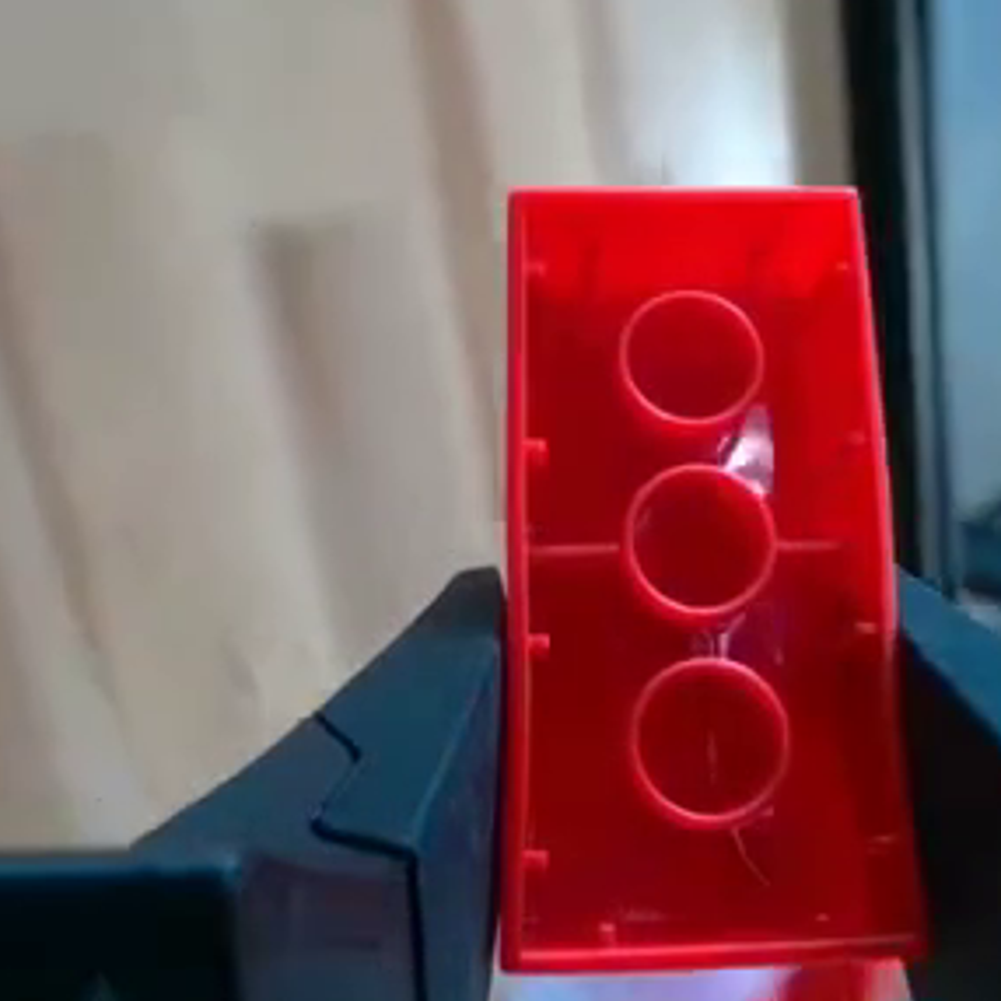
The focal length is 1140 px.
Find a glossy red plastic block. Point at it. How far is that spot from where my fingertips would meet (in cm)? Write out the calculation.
Where the fingertips would meet: at (685, 623), depth ~ 10.9 cm
Glossy red plastic block: at (708, 848), depth ~ 8.8 cm
Forward = object depth - fingertip depth = 8.8 - 10.9 = -2.1 cm
Right of the fingertips ~ 0.0 cm
Down from the fingertips ~ 1.4 cm
Total distance = sqrt(forward**2 + right**2 + down**2) = sqrt((-2.1)**2 + 0.0**2 + 1.4**2) = 2.5 cm
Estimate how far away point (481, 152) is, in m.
0.244
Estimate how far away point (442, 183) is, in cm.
23.9
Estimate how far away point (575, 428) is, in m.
0.097
